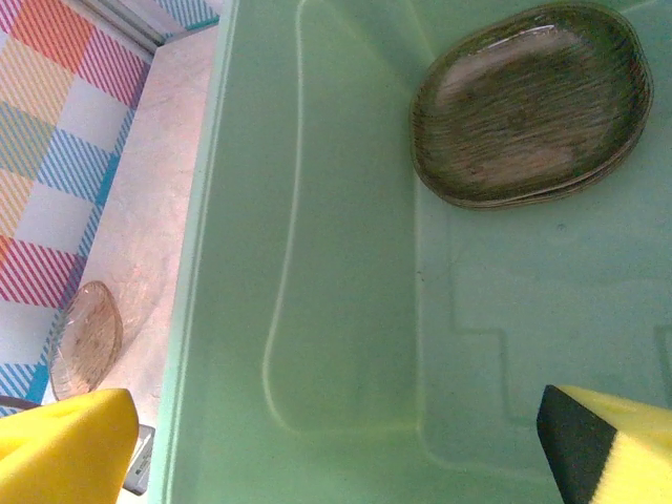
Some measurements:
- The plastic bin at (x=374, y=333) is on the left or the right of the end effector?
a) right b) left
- a
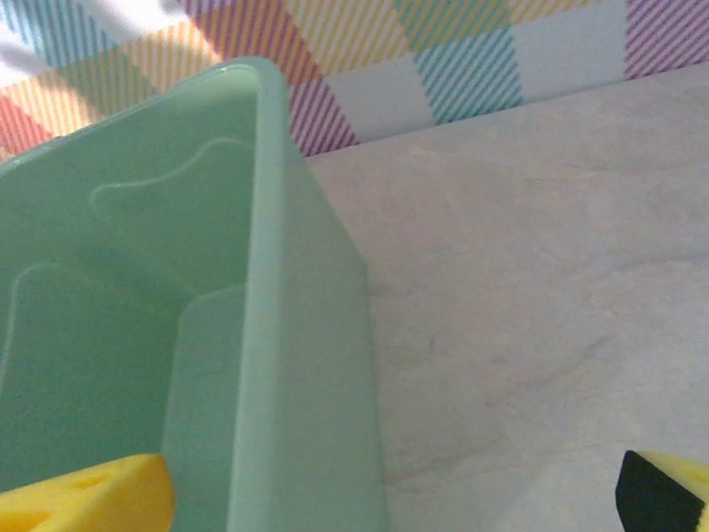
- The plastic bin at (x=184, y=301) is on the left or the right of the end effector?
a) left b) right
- a
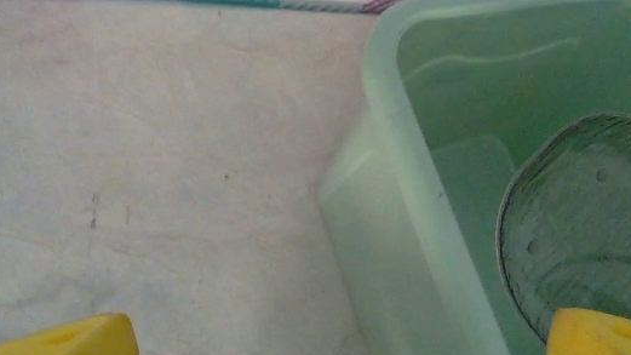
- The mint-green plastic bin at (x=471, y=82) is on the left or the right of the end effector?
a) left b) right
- b
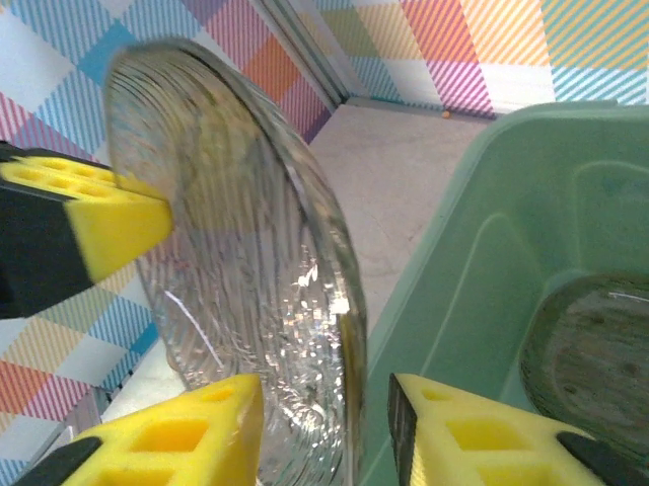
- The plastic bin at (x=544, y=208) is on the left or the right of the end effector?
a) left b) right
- b
